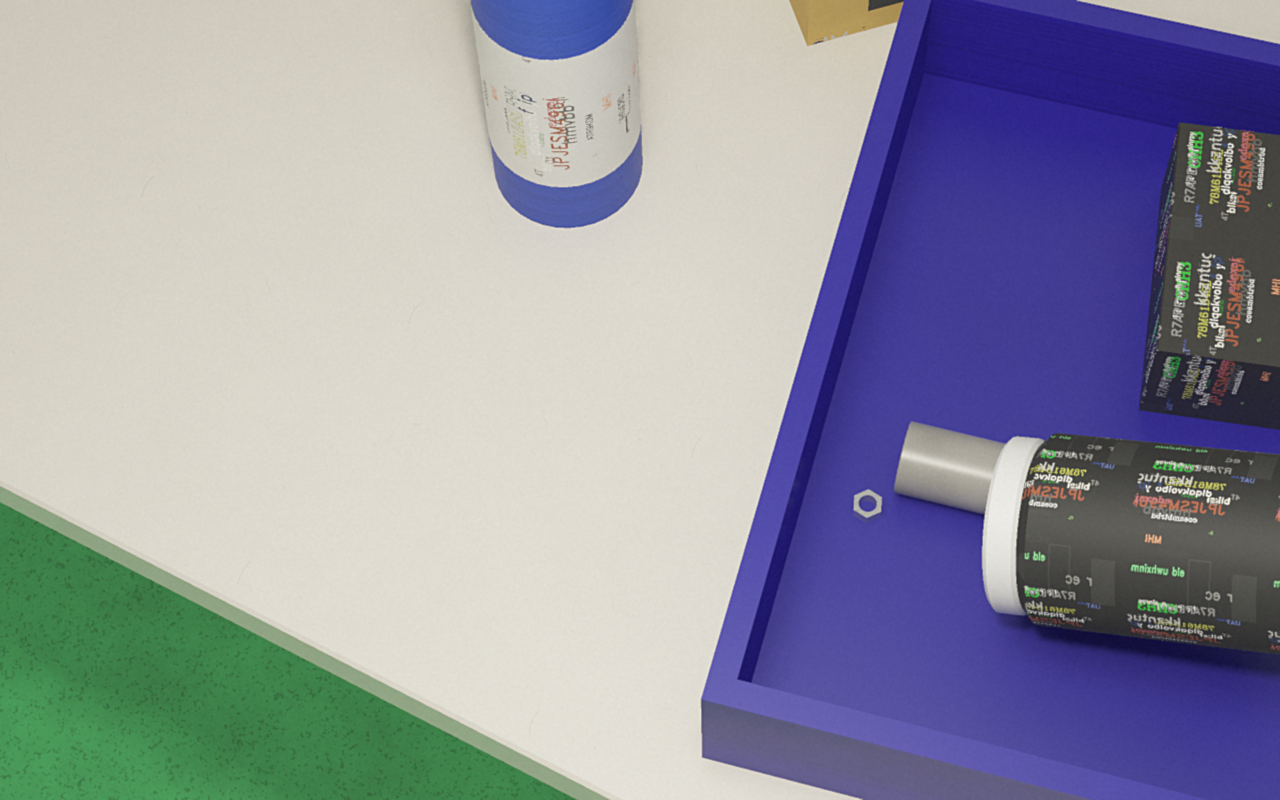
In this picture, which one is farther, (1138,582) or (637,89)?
(637,89)

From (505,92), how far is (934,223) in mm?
235

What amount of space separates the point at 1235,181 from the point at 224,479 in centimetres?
50.4

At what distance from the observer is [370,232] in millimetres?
1395

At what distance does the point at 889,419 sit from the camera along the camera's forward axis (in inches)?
52.62

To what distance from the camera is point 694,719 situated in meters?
1.27

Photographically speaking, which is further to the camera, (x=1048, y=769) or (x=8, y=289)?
(x=8, y=289)

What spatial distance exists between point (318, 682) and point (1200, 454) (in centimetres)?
103.0

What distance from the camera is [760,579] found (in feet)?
4.01

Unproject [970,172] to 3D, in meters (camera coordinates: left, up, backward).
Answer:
(-0.167, 0.115, -1.398)

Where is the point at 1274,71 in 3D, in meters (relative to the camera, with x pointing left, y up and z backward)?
(-0.307, 0.159, -1.342)

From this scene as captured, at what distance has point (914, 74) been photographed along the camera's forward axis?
136.8 centimetres

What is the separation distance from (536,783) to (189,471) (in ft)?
2.52

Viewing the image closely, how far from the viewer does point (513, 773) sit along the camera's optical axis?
6.736 ft

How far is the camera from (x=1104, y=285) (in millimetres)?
1367

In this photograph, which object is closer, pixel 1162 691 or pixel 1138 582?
pixel 1138 582

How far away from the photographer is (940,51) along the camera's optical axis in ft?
4.61
